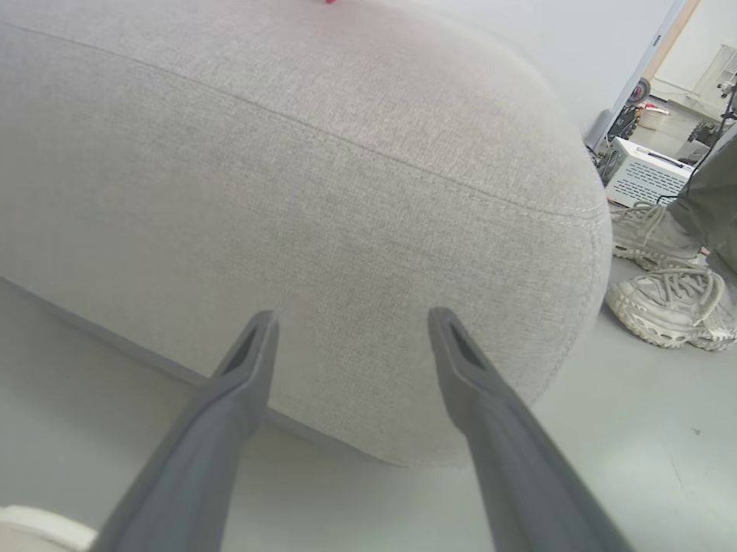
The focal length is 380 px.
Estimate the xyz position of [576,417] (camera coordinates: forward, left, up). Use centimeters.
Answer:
(52.2, -29.6, -20.1)

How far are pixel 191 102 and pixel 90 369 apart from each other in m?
0.350

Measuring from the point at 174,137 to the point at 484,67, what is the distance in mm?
229

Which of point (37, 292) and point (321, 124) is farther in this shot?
point (37, 292)

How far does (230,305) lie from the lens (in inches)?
9.73

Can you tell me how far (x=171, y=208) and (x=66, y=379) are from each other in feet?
0.997

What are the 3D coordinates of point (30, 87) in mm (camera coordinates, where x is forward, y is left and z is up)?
(220, 208, 117)

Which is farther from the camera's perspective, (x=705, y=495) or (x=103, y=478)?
(x=705, y=495)

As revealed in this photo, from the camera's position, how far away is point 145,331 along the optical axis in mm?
290

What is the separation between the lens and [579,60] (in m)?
1.301

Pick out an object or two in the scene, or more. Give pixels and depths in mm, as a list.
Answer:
- white box (648,172): 1190 mm

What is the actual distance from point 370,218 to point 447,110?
0.085m

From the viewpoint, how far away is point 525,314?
215mm

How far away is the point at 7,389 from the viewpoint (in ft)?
1.174

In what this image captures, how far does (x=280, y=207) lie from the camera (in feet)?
0.691

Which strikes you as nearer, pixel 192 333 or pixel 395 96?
pixel 395 96

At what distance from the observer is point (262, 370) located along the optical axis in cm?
8.6

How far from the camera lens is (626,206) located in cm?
124.2
